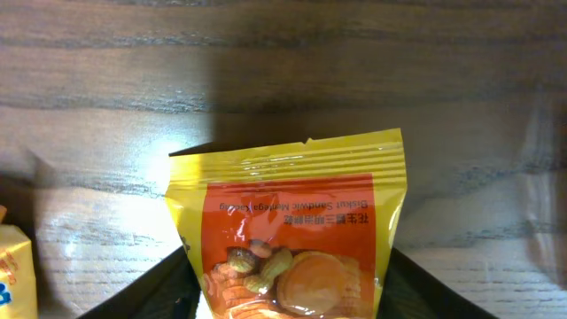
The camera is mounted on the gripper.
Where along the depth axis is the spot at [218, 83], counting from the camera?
approx. 0.079 m

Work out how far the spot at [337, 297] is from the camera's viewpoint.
approx. 0.070 m

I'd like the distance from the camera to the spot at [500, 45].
approx. 0.075 m

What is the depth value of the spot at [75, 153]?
approx. 0.087 m

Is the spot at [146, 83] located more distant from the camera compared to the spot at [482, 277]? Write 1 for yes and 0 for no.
0

